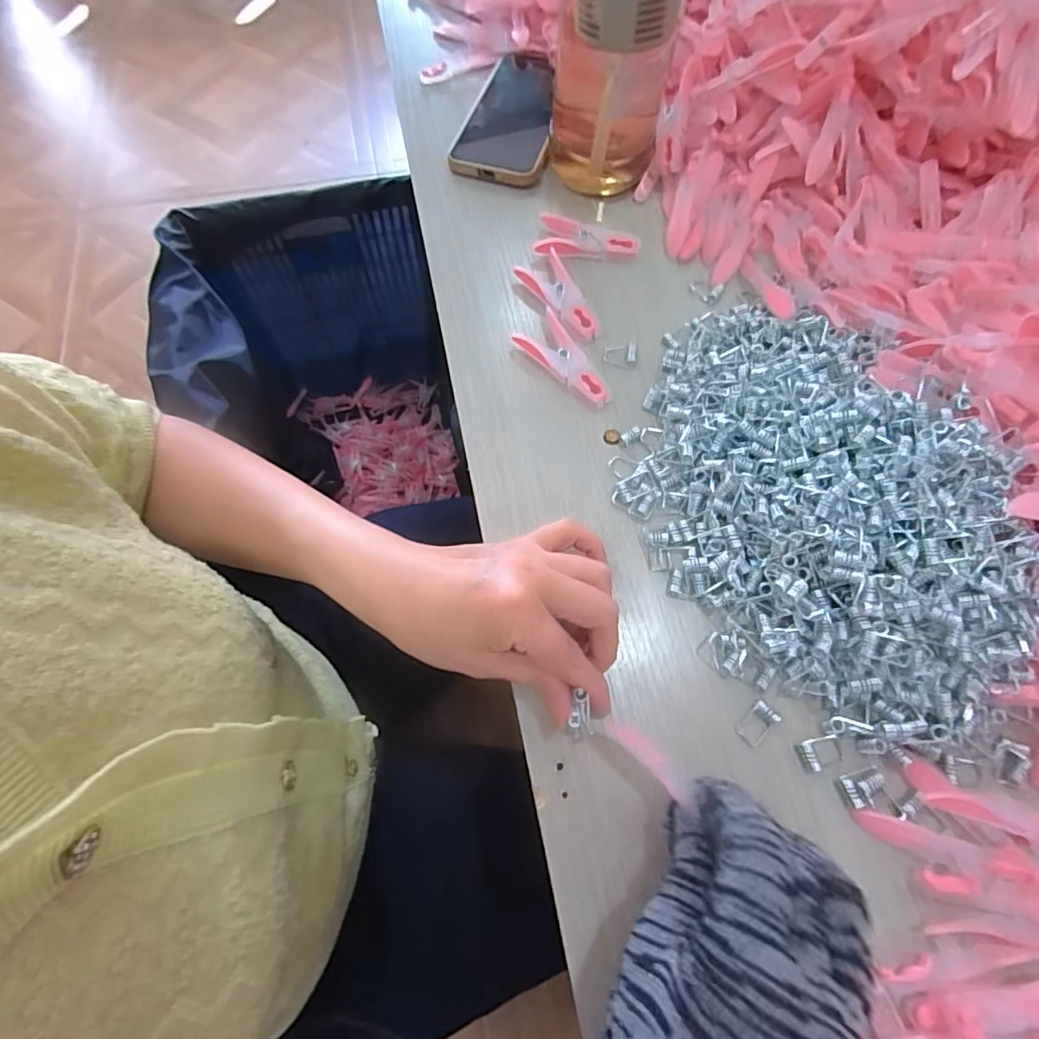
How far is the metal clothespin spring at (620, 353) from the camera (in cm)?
37.0
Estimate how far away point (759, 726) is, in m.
0.279
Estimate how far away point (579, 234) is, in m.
0.402
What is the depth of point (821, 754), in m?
0.272
